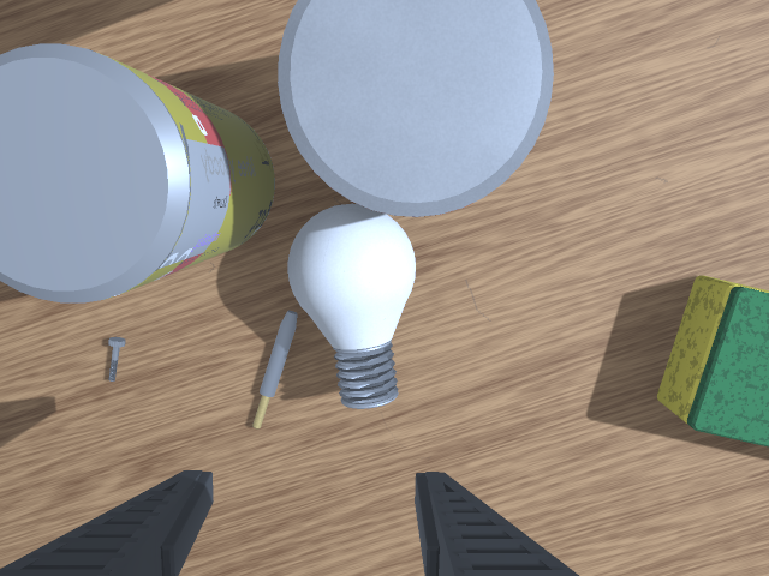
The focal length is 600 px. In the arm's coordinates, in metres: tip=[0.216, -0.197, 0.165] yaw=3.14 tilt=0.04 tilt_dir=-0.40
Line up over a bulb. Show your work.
Bulb: at (355, 294)
Spot straight below the gripper: (353, 337)
Gap right in the image ≈ 0.001 m
Gap up in the image ≈ 0.019 m
Image right, in the arm's axes = (cos(yaw), sin(yaw)) = (cos(3.14), sin(3.14)) = (-1.000, 0.002)
Image up, in the arm's axes = (-sin(yaw), cos(yaw)) = (-0.002, -1.000)
Move = gap right · image right + gap up · image up = 0.001 · (-1.000, 0.002) + 0.019 · (-0.002, -1.000) = (-0.001, -0.019) m
Target = tip + move = (0.216, -0.197) + (-0.001, -0.019) = (0.215, -0.216) m
Length of the move = √((-0.001)² + (-0.019)²) = 0.019 m
Already lined up (within 0.02 m)? 0.019 < 0.02, so yes
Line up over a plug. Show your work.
Plug: at (275, 364)
Spot straight below the gripper: (353, 337)
Gap right in the image ≈ -0.038 m
Gap up in the image ≈ -0.022 m
Image right, in the arm's axes = (cos(yaw), sin(yaw)) = (cos(3.14), sin(3.14)) = (-1.000, 0.002)
Image up, in the arm's axes = (-sin(yaw), cos(yaw)) = (-0.002, -1.000)
Move = gap right · image right + gap up · image up = -0.038 · (-1.000, 0.002) + (-0.022) · (-0.002, -1.000) = (0.038, 0.022) m
Target = tip + move = (0.216, -0.197) + (0.038, 0.022) = (0.254, -0.175) m
Length of the move = √(0.038² + 0.022²) = 0.044 m
Already lined up (within 0.02 m)? 0.044 ≥ 0.02, so no
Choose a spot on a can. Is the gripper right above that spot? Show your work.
Can: at (117, 175)
Spot straight below the gripper: (353, 337)
Gap right in the image ≈ -0.055 m
Gap up in the image ≈ 0.062 m
Image right, in the arm's axes = (cos(yaw), sin(yaw)) = (cos(3.14), sin(3.14)) = (-1.000, 0.002)
Image up, in the arm's axes = (-sin(yaw), cos(yaw)) = (-0.002, -1.000)
Move = gap right · image right + gap up · image up = -0.055 · (-1.000, 0.002) + 0.062 · (-0.002, -1.000) = (0.055, -0.062) m
Target = tip + move = (0.216, -0.197) + (0.055, -0.062) = (0.271, -0.259) m
Length of the move = √(0.055² + (-0.062)²) = 0.083 m
Lined up (within 0.02 m)? 0.083 ≥ 0.02, so no
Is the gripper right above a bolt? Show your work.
Bolt: at (115, 346)
Spot straight below the gripper: (353, 337)
Gap right in the image ≈ -0.112 m
Gap up in the image ≈ -0.015 m
Image right, in the arm's axes = (cos(yaw), sin(yaw)) = (cos(3.14), sin(3.14)) = (-1.000, 0.002)
Image up, in the arm's axes = (-sin(yaw), cos(yaw)) = (-0.002, -1.000)
Move = gap right · image right + gap up · image up = -0.112 · (-1.000, 0.002) + (-0.015) · (-0.002, -1.000) = (0.112, 0.015) m
Target = tip + move = (0.216, -0.197) + (0.112, 0.015) = (0.328, -0.182) m
Length of the move = √(0.112² + 0.015²) = 0.113 m
Lined up (within 0.02 m)? 0.113 ≥ 0.02, so no
